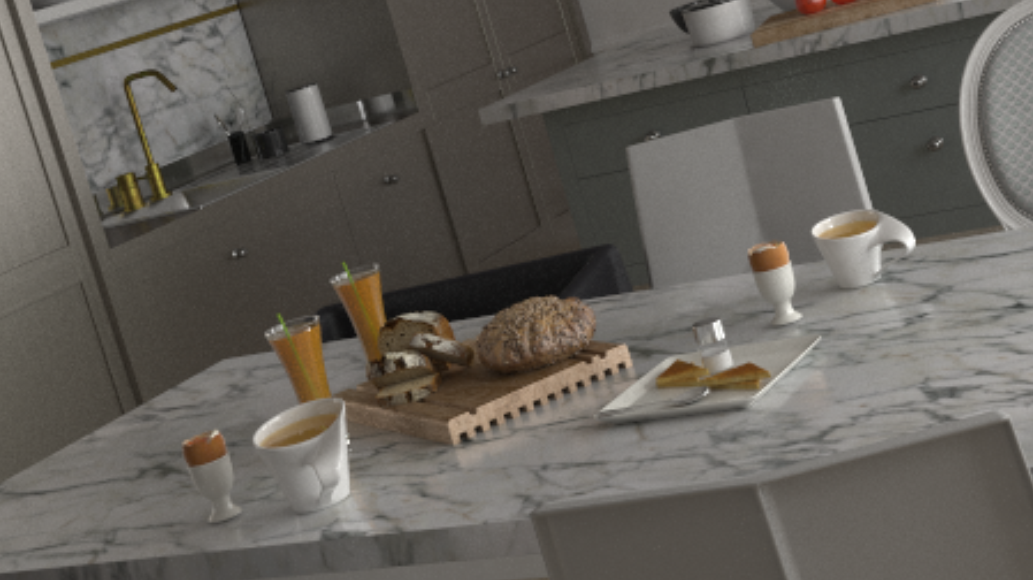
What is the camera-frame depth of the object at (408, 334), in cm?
270.6
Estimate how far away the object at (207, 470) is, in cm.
236.6
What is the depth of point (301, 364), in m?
2.508
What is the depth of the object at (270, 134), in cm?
579.8
